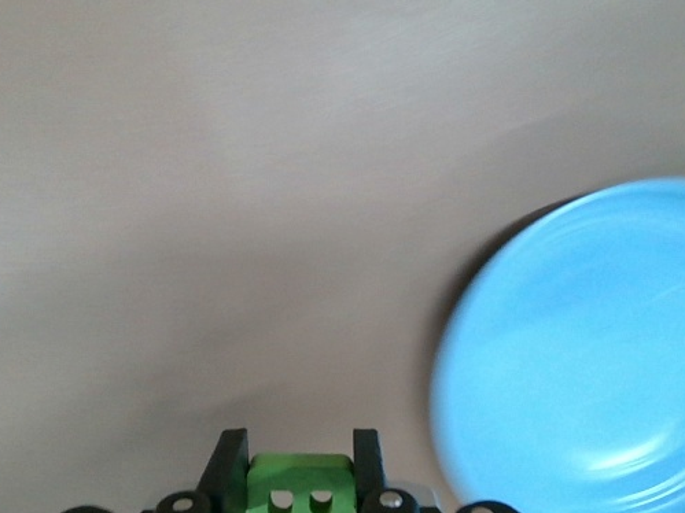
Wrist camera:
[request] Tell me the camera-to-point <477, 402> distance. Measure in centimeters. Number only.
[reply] 27.4
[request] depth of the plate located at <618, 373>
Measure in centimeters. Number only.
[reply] 27.8
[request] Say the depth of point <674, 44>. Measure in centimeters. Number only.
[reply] 25.3
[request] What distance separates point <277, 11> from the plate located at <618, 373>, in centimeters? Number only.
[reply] 24.7
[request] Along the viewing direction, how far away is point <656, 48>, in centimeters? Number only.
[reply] 25.3
